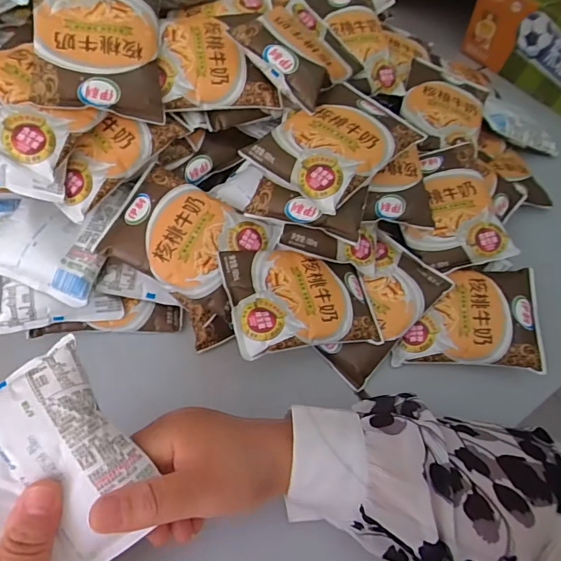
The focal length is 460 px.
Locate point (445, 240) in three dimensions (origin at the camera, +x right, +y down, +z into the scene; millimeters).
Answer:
(155, -37, 425)

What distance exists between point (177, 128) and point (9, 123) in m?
0.128

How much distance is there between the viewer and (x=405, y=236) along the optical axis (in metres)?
0.443

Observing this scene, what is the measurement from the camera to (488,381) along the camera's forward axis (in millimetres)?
407

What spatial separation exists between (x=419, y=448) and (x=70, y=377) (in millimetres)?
221

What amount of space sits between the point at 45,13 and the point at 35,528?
0.360 metres

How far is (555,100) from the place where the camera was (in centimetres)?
65.7

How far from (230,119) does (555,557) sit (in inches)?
16.25

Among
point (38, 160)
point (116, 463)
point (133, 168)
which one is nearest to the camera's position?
point (116, 463)

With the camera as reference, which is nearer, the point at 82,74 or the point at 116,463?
the point at 116,463

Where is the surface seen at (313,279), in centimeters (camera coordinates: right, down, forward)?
(2.9, -0.1, 39.6)

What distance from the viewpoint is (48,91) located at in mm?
348

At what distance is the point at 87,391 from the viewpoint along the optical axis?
269mm

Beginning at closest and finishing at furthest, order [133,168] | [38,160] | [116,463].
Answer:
[116,463], [38,160], [133,168]

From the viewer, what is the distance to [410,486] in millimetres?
281

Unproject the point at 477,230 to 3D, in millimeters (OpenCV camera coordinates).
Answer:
(184, -47, 425)

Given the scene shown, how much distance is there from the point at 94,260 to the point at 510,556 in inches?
14.48

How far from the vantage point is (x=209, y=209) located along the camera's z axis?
40.0 centimetres

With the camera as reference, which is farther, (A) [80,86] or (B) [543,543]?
(A) [80,86]

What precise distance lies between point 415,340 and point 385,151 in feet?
0.551

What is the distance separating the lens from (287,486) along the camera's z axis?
0.285 metres

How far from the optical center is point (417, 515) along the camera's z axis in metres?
0.280

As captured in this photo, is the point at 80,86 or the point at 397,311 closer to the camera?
the point at 80,86
